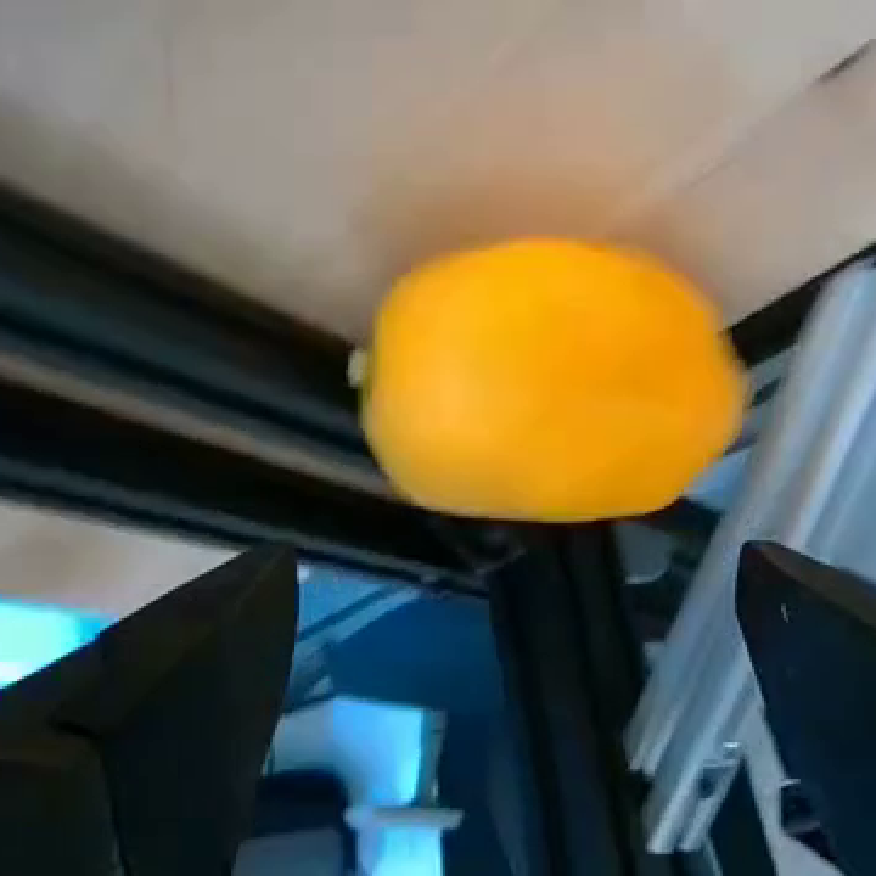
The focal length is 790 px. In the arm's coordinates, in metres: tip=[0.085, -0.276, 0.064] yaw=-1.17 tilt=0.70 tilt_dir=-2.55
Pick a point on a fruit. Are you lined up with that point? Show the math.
Fruit: pixel (551, 378)
Going straight down, the gripper lands at: (443, 178)
Error right in the picture: about 0.013 m
Error up in the picture: about -0.012 m
Picture right, in the arm's axes = (cos(yaw), sin(yaw)) = (cos(-1.17), sin(-1.17)) = (0.390, -0.921)
Picture up, in the arm's axes = (-sin(yaw), cos(yaw)) = (0.921, 0.390)
Move = error right * picture right + error up * picture up = 0.013 * (0.390, -0.921) + (-0.012) * (0.921, 0.390) = (-0.006, -0.017) m
Goal = tip + move = (0.085, -0.276) + (-0.006, -0.017) = (0.079, -0.293) m
Length of the move = sqrt((-0.006)^2 + (-0.017)^2) = 0.018 m
Lined up (within 0.02 m)? 0.018 < 0.02, so yes
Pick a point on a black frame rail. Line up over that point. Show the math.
Black frame rail: pixel (37, 317)
Going straight down, the gripper lands at: (443, 178)
Error right in the picture: about -0.078 m
Error up in the picture: about -0.008 m
Picture right, in the arm's axes = (cos(yaw), sin(yaw)) = (cos(-1.17), sin(-1.17)) = (0.390, -0.921)
Picture up, in the arm's axes = (-sin(yaw), cos(yaw)) = (0.921, 0.390)
Move = error right * picture right + error up * picture up = -0.078 * (0.390, -0.921) + (-0.008) * (0.921, 0.390) = (-0.038, 0.069) m
Goal = tip + move = (0.085, -0.276) + (-0.038, 0.069) = (0.047, -0.207) m
Length of the move = sqrt((-0.038)^2 + 0.069^2) = 0.079 m
Lined up already (within 0.02 m)? 0.079 >= 0.02, so no
